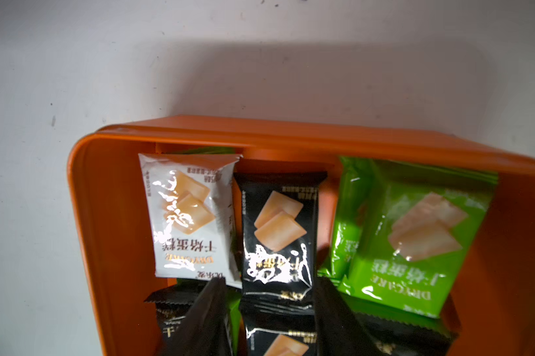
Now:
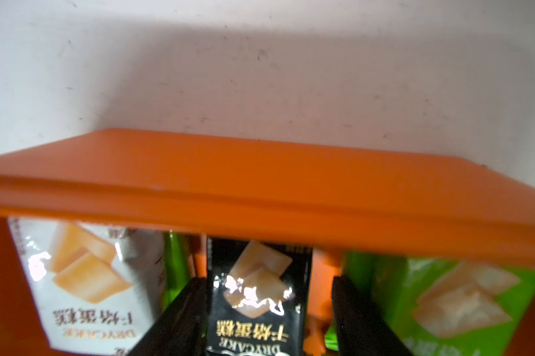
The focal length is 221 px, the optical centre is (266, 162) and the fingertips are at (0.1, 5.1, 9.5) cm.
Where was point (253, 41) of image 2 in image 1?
[279, 51]
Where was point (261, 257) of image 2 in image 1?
[281, 203]
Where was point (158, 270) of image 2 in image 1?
[229, 212]
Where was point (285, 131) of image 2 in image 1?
[302, 115]
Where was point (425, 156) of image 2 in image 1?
[407, 130]
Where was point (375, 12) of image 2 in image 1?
[365, 27]
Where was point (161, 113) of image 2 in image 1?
[214, 103]
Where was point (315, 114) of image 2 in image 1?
[323, 101]
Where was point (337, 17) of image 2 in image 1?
[338, 32]
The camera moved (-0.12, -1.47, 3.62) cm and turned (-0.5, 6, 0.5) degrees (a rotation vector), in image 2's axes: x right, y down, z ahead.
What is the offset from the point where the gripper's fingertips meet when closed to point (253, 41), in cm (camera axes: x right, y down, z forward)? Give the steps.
Match in image 1: (279, 51)
Lens distortion: small
With the camera's turn undone = (279, 51) rotated by (0.5, -6, -0.5) degrees = (255, 49)
Shift in y = 49 - 41 = 8 px, too small to triangulate
Depth: about 8.2 cm
Right of the camera: about -0.5 cm
Down from the camera: about -4.2 cm
From the fingertips = (right, down, depth) - fingertips = (-0.5, -4.2, 8.2) - (0.1, 5.1, 9.5) = (-0.6, -9.3, -1.3) cm
Between the fingers? no
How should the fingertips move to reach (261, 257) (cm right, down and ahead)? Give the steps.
Match in image 1: (281, 203)
Lens distortion: small
With the camera's turn undone = (281, 203) rotated by (0.5, -6, -0.5) degrees = (258, 201)
Shift in y = 201 - 257 = -56 px
Pixels from centre = 201 - 162 = 39 px
Depth = (focal length * move down - pixels from centre * move ahead) / shift = (221 * (-1.47) - 39 * 3.62) / (-56) = (-324.87 - 141.18) / (-56) = -466.05 / (-56) = 8.3 cm
Right of the camera: about -0.2 cm
Down from the camera: about 3.3 cm
From the fingertips = (right, down, depth) - fingertips = (-0.2, 3.3, 8.3) - (0.1, 5.1, 9.5) = (-0.3, -1.8, -1.2) cm
Between the fingers? no
